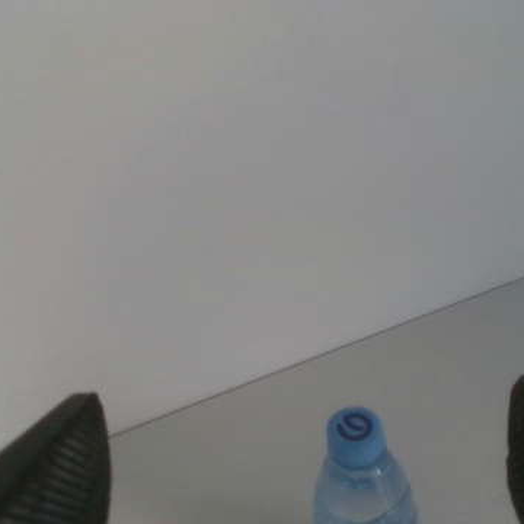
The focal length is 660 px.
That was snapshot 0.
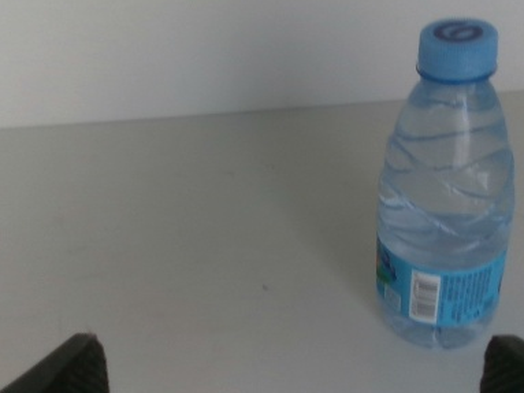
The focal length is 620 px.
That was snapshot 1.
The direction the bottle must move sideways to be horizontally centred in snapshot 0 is left.
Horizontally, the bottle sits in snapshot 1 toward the right.
